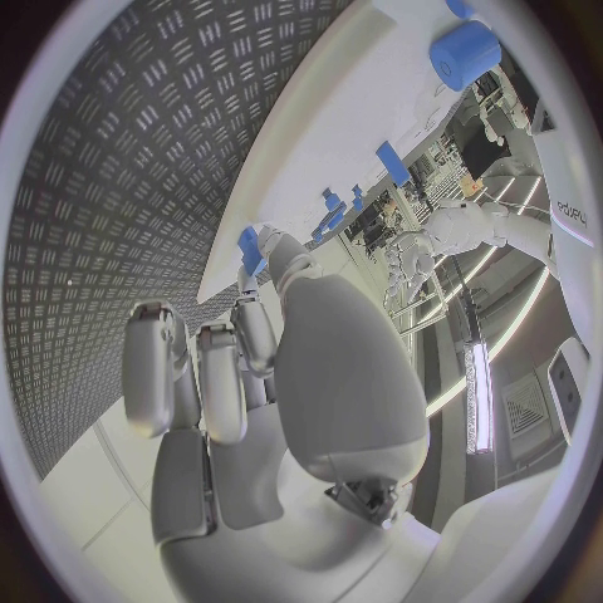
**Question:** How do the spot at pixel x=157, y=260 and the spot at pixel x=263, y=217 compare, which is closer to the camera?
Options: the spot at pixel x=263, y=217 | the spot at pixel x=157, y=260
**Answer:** the spot at pixel x=157, y=260

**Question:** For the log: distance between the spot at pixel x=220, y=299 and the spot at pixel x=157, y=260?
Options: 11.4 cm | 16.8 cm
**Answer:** 16.8 cm

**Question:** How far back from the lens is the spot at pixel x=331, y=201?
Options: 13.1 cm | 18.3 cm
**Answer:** 13.1 cm

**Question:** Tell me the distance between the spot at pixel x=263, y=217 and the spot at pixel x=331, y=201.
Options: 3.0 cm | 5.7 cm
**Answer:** 5.7 cm

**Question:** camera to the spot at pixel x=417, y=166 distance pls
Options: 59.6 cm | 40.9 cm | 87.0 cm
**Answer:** 59.6 cm

